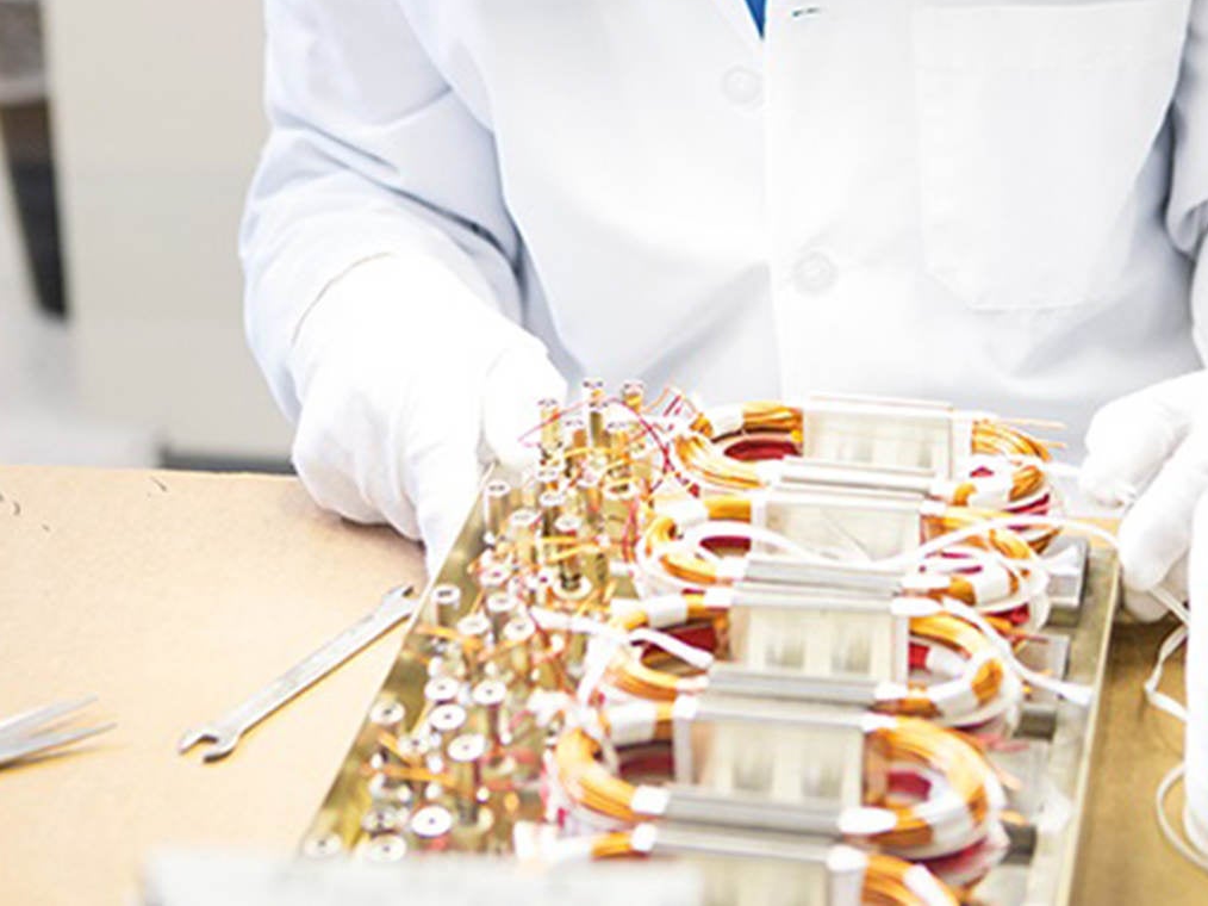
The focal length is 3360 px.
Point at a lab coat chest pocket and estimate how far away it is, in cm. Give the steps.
Location: (1039, 142)
Edges: (979, 308), (1085, 5)
Size in the image = sqrt((1085 - 979)**2 + (308 - 5)**2) = 321 px
Physical size ~ 12.6 cm
Depth = focal length * physical size / size in the image = 3360 * 12.6 / 321 = 131.9 cm
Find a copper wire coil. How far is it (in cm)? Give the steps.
Location: (880, 742)
Edges: (559, 771), (988, 771)
Size in the image = 988 - 559 = 429 px
Physical size ~ 12.7 cm
Depth = focal length * physical size / size in the image = 3360 * 12.7 / 429 = 99.5 cm
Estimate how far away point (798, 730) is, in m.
0.994
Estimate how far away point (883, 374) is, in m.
1.331
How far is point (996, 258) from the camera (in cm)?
132.6
